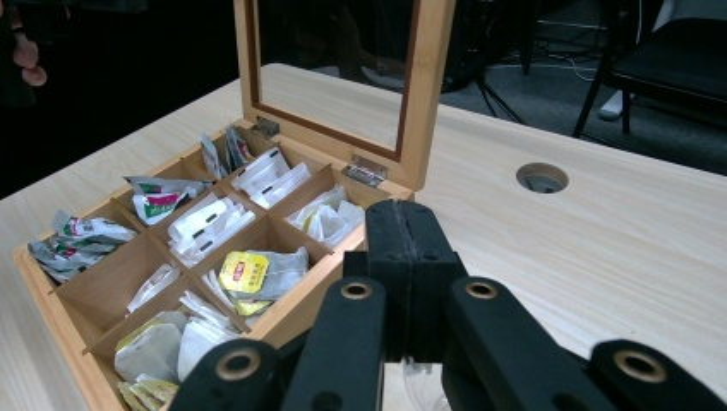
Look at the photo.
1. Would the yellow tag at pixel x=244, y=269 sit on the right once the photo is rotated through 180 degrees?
Yes
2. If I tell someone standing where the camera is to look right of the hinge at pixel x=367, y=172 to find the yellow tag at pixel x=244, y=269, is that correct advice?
No
